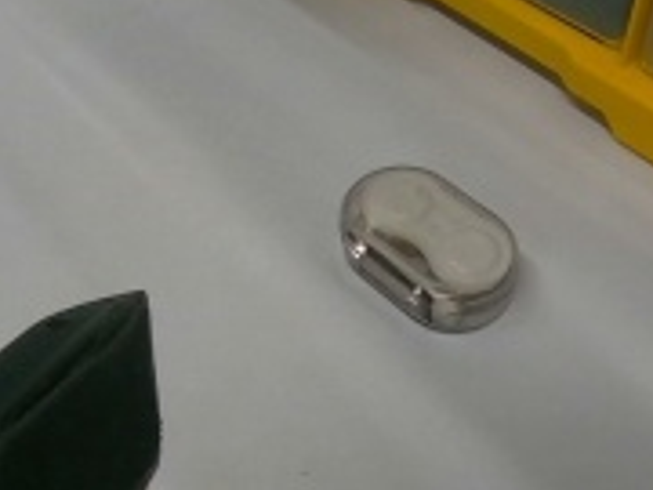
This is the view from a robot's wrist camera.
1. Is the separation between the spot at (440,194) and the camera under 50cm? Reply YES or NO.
YES
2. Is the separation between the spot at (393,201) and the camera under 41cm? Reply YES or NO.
YES
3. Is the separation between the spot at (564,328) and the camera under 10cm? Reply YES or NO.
NO
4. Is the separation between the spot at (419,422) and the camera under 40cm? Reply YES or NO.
YES
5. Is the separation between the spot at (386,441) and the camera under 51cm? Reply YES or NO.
YES
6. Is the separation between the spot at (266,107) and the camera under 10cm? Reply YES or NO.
NO
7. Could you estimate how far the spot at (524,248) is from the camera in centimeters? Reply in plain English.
The depth is 26.9cm.
